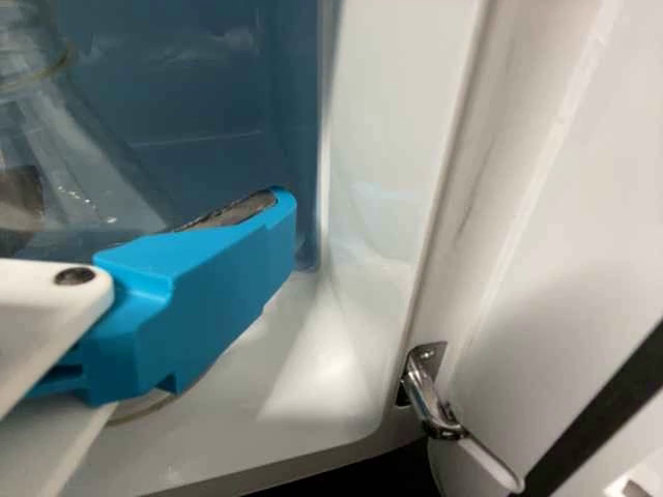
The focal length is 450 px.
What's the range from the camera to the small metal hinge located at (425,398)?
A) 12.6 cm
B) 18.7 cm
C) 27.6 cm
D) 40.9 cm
A
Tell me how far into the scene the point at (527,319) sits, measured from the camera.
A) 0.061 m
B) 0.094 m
B
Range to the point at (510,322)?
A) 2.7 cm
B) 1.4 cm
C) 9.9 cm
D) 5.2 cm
C
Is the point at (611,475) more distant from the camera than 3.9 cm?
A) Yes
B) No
A
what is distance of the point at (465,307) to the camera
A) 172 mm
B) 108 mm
B
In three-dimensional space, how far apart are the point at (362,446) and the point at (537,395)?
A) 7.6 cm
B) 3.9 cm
A
